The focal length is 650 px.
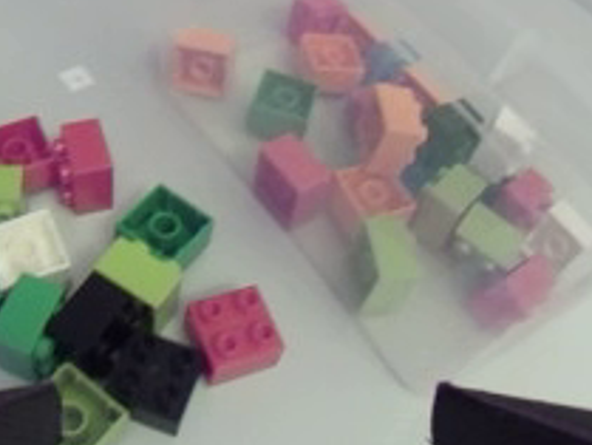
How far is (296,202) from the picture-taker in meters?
0.295

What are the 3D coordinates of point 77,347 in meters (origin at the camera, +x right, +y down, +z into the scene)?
(-0.080, 0.046, 0.225)

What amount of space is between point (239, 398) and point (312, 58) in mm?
140

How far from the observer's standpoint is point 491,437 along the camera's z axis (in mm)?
82

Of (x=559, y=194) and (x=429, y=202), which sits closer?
(x=559, y=194)

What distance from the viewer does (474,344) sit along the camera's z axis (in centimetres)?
22.7

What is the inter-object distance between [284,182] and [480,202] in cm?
11.8

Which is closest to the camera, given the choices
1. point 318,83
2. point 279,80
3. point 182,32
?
point 318,83

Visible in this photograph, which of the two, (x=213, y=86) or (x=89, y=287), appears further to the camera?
(x=213, y=86)

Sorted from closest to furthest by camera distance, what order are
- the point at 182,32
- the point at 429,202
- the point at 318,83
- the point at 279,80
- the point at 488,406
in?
the point at 488,406, the point at 429,202, the point at 318,83, the point at 279,80, the point at 182,32

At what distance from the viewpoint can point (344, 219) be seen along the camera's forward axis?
0.879ft

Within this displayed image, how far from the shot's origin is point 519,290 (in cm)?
19.6

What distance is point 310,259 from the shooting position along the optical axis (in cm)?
30.6

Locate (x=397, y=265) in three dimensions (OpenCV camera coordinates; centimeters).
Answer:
(4.0, 1.7, 25.0)

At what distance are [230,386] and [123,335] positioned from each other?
0.171 feet

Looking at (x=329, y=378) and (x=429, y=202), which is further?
(x=329, y=378)

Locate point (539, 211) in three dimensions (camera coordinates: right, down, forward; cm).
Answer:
(6.9, -0.3, 17.5)

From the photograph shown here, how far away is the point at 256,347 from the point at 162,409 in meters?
0.046

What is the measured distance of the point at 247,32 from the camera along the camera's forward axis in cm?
26.1

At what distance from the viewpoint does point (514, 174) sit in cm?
17.7

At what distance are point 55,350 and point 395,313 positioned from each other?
0.138 metres

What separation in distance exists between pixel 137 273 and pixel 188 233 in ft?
0.156

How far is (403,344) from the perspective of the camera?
0.271m
